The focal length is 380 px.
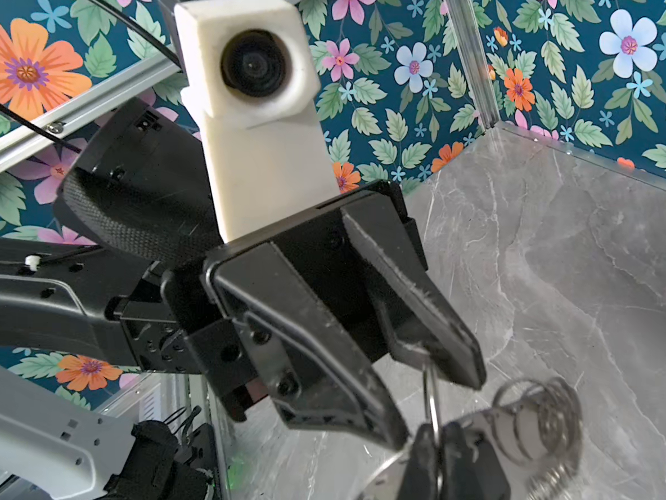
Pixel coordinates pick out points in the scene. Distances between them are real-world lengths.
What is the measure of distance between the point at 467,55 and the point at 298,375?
792 mm

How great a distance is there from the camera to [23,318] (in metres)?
0.268

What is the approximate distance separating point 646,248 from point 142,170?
21.15 inches

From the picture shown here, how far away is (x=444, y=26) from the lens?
71.6cm

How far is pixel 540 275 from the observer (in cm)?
48.3

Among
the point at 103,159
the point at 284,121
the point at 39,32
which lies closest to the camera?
the point at 284,121

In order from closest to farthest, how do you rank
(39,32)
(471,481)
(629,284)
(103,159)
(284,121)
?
(471,481) < (284,121) < (103,159) < (629,284) < (39,32)

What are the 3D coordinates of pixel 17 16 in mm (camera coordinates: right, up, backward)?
(-369, 271, -573)

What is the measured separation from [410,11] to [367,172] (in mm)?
305

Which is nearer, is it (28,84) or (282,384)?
(282,384)

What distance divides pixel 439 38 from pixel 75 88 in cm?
59.3

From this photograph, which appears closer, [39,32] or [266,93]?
[266,93]

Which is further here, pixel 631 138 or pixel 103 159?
pixel 631 138

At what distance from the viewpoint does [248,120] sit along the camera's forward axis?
147 millimetres

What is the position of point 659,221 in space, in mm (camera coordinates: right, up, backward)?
(444, 34, -423)

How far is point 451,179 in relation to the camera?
72.7 centimetres

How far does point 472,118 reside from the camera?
32.67 inches

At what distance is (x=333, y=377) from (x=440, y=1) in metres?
0.781

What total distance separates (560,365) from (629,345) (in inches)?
3.12

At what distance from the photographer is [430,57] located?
0.738 m

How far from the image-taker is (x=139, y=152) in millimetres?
210

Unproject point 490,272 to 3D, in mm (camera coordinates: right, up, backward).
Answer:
(238, -32, -535)

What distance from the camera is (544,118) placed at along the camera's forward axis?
65.9cm
